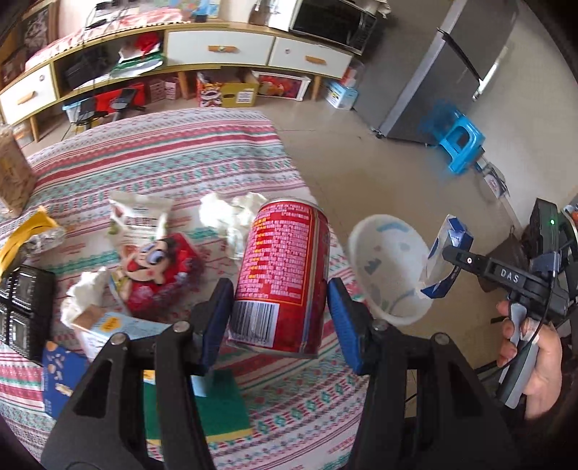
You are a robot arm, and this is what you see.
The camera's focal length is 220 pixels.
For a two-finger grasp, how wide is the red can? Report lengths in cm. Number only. 4.4
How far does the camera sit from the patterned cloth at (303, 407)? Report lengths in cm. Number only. 16.3
